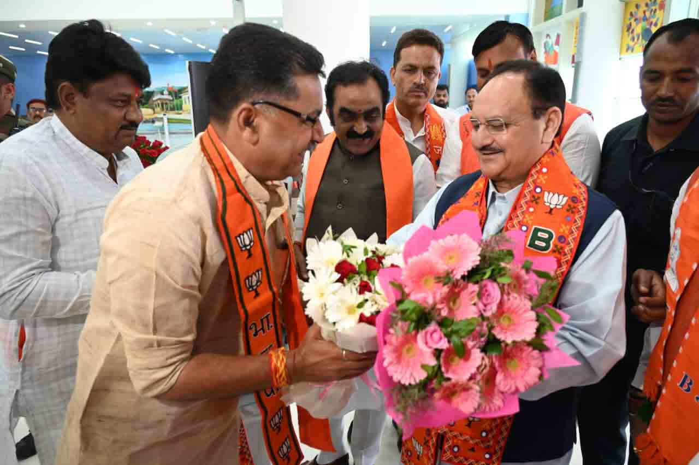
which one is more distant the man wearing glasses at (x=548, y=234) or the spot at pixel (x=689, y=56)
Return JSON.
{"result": "spot at pixel (x=689, y=56)"}

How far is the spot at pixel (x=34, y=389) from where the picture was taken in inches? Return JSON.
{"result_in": 44.9}

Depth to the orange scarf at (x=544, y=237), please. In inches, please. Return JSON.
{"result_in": 38.9}

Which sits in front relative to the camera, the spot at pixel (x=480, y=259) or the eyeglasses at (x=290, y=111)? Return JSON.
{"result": "spot at pixel (x=480, y=259)"}

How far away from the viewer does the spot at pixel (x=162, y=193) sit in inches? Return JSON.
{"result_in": 31.9}

